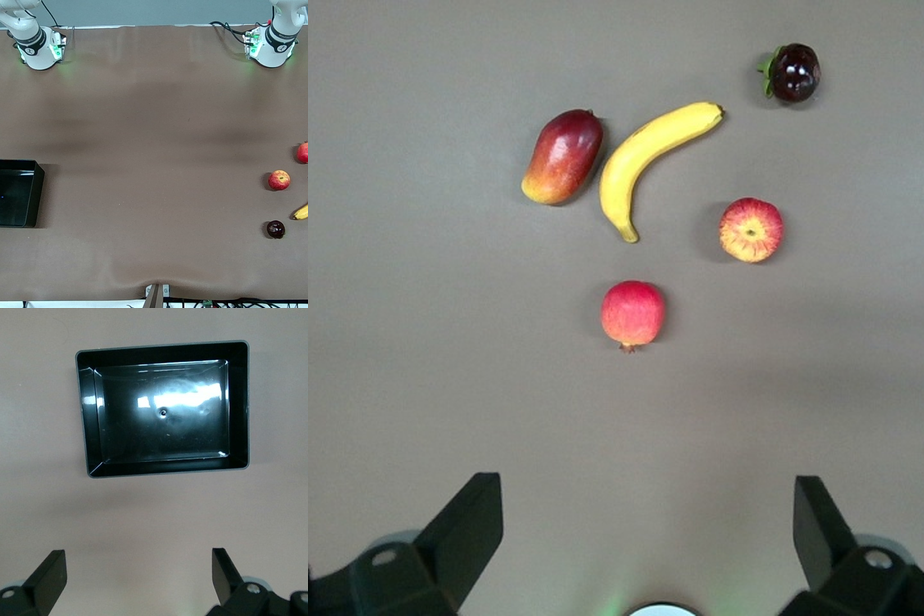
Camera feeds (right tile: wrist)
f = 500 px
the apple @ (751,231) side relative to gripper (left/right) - Right.
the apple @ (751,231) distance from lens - 22.1 inches.
